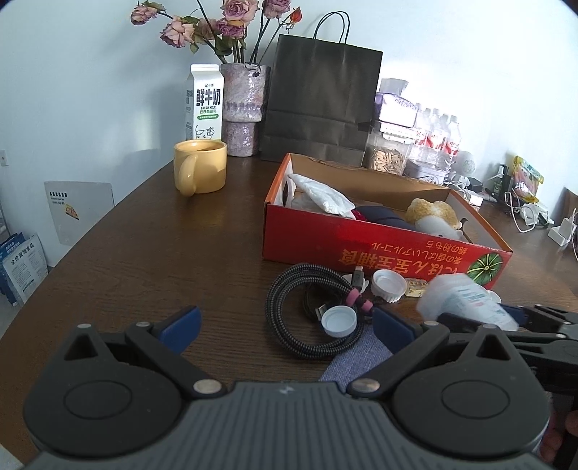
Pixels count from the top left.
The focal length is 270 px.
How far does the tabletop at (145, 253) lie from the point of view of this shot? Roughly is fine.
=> 29 cm from the camera.
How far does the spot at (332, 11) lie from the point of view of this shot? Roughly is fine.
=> 52 cm from the camera.
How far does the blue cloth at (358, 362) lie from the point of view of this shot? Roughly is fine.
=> 20 cm from the camera.
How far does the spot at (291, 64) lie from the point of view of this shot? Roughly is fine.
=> 54 cm from the camera.
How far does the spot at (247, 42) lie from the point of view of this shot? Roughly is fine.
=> 54 cm from the camera.
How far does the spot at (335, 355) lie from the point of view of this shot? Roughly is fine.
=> 21 cm from the camera.
